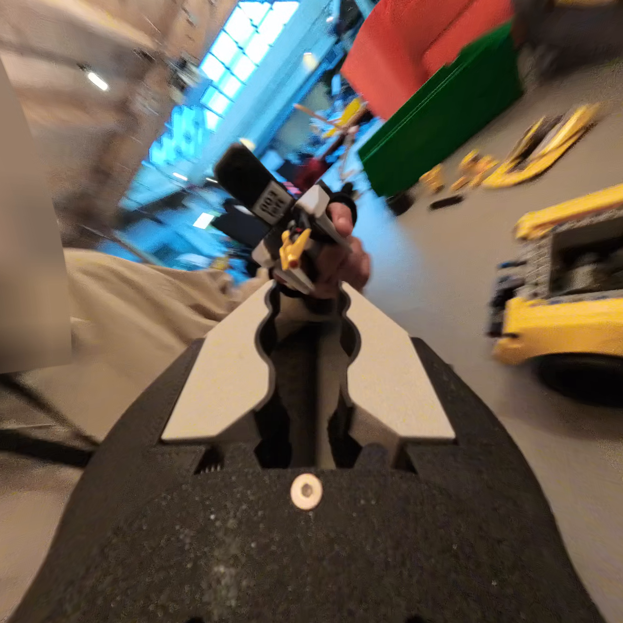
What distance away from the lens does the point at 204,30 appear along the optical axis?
3919 millimetres

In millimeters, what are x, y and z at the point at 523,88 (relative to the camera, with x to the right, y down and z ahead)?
(349, -367, 430)

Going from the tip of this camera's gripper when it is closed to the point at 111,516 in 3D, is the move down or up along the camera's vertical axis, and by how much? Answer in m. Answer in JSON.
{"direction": "down", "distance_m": 0.054}

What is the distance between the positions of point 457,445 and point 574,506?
121 millimetres

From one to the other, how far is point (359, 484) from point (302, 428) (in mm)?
237

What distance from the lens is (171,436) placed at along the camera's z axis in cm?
6.3

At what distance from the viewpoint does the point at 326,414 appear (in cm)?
28.1

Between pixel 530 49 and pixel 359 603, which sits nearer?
pixel 359 603

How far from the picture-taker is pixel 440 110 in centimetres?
44.7

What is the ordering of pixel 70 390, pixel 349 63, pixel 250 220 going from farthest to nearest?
1. pixel 250 220
2. pixel 349 63
3. pixel 70 390

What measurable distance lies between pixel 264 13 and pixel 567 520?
6987 mm

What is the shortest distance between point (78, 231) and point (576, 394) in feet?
22.26

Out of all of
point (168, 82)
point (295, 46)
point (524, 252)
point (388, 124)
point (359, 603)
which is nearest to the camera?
point (359, 603)

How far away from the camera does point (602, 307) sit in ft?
0.39

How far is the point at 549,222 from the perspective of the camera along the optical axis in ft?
0.56

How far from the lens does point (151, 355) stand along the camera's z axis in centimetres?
32.6

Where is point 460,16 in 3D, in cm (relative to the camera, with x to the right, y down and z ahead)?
(30.7, -60.6, 53.7)

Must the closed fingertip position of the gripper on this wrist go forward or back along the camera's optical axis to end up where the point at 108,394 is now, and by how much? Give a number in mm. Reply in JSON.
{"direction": "forward", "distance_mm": 133}

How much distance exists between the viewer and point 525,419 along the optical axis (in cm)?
15.5

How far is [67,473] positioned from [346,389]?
0.30 meters

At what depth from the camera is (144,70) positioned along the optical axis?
13.278 feet

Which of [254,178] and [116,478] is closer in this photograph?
[116,478]

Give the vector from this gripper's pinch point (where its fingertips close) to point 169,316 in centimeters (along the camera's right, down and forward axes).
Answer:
(-20.3, 2.2, 22.4)

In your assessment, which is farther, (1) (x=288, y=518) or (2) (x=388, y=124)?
(2) (x=388, y=124)

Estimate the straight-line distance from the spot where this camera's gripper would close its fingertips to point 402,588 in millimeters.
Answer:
127

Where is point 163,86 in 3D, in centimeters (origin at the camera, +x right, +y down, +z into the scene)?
(-234.8, -355.4, 413.4)

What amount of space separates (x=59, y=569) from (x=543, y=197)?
0.38 m
